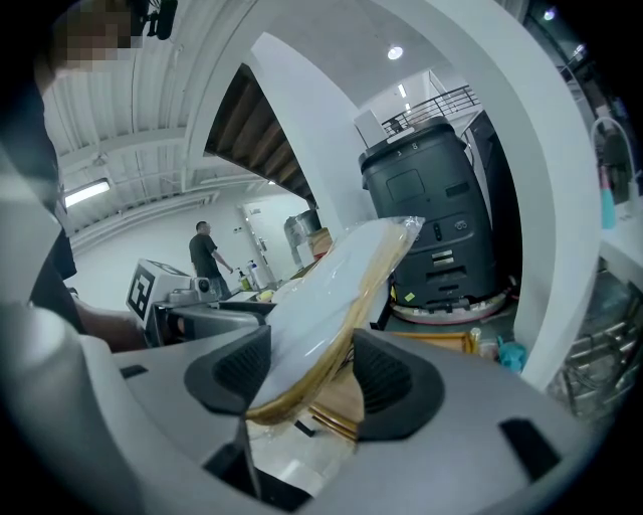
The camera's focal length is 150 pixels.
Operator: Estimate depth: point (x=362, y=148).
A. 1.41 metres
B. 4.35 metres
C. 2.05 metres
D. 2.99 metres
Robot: A
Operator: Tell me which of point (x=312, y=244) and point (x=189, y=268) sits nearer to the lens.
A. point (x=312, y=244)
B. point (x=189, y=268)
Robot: A
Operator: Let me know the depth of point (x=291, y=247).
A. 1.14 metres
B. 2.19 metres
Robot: B
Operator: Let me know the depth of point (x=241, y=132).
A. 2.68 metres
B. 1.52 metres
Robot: B
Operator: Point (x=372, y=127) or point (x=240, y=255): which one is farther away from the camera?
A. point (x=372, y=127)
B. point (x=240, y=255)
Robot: B
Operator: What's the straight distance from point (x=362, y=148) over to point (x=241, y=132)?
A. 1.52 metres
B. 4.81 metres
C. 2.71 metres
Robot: A
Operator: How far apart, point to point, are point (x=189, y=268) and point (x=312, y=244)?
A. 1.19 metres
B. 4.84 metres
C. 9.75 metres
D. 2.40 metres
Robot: D
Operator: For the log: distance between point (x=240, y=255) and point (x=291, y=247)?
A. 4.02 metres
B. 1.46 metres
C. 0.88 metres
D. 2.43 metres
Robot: B
